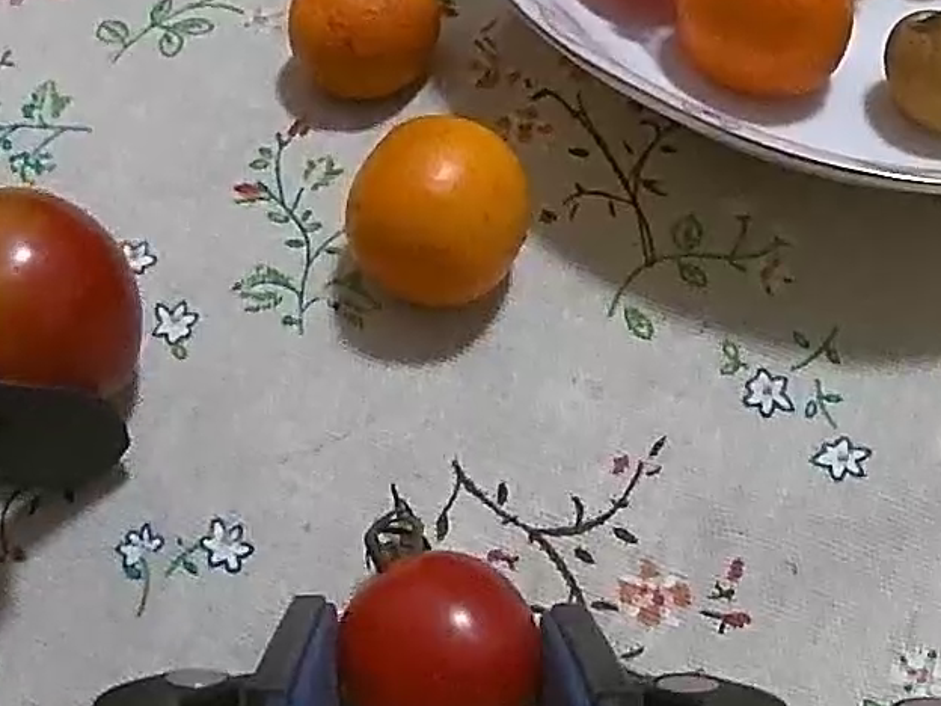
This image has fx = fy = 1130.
Q: Would a person facing the camera see the smooth round orange fruit @ (442, 195) to the right of the large red tomato @ (24, 290)?
A: no
Q: Putting the smooth round orange fruit @ (442, 195) and the large red tomato @ (24, 290) in a lunchbox without changing their sideways order in the image, on which side does the large red tomato @ (24, 290) end up: left or right?
A: left
